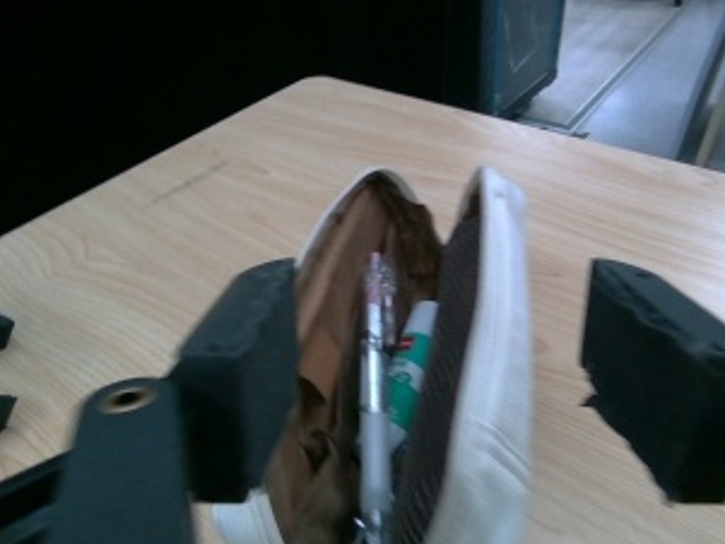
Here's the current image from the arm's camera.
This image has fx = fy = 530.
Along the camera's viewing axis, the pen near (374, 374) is 22 cm out.
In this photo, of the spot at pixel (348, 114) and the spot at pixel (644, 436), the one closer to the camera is the spot at pixel (644, 436).
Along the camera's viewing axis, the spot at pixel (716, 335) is 7 cm out.
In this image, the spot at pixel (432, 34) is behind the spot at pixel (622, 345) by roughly 126 cm.
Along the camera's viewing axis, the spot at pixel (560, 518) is 23 cm out.
